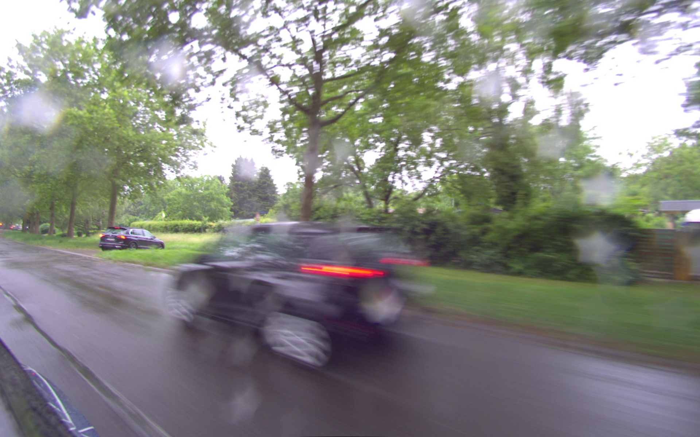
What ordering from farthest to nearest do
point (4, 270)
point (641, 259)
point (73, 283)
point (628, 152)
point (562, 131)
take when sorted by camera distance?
point (628, 152) → point (562, 131) → point (641, 259) → point (4, 270) → point (73, 283)

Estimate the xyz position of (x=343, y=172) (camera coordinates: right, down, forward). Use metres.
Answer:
(-0.04, -3.30, 27.29)

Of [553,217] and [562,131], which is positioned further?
[562,131]

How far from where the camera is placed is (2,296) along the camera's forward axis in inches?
313

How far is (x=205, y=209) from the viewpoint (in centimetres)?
5805

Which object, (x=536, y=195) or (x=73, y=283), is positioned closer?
(x=73, y=283)

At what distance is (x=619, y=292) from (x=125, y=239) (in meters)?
23.5

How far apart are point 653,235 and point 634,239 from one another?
659mm

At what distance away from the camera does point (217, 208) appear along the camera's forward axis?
57.6 m

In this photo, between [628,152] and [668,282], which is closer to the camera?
[668,282]

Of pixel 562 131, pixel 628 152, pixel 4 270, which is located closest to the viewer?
pixel 4 270

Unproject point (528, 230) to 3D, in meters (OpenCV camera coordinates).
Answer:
(8.12, 0.57, 16.05)

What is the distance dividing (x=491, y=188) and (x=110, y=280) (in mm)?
17516

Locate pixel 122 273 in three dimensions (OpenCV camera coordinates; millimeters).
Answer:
(-7153, 1763, 11725)

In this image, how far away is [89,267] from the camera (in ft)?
46.7

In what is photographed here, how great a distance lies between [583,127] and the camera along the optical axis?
18.1 meters

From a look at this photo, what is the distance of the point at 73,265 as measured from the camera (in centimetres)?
1463

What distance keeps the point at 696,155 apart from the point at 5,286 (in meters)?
58.8

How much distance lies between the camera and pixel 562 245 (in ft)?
52.0

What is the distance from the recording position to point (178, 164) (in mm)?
29550

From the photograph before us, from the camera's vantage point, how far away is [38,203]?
49.6 metres

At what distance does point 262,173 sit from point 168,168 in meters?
49.6

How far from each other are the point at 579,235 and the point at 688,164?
39152 mm
